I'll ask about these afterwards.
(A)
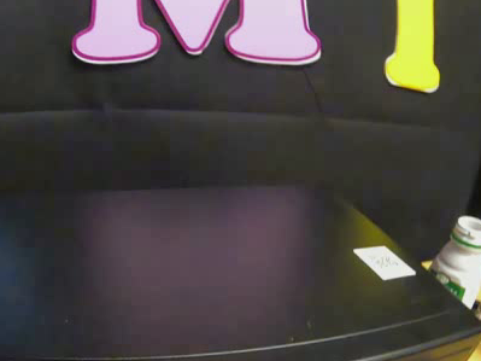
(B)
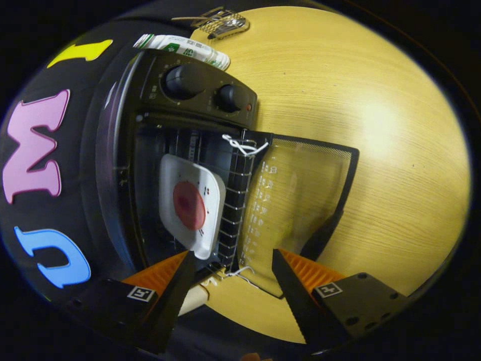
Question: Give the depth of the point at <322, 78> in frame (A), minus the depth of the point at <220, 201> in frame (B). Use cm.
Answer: 43.6

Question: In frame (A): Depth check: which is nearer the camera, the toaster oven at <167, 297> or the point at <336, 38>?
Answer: toaster oven at <167, 297>

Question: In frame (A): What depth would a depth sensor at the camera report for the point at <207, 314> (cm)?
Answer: 17.6

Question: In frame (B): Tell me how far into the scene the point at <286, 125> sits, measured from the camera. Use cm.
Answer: 21.8

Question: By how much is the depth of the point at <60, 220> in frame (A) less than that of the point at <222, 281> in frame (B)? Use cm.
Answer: 8.6

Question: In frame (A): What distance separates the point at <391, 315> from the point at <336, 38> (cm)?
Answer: 56.2

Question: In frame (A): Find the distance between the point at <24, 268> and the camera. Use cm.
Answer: 19.3

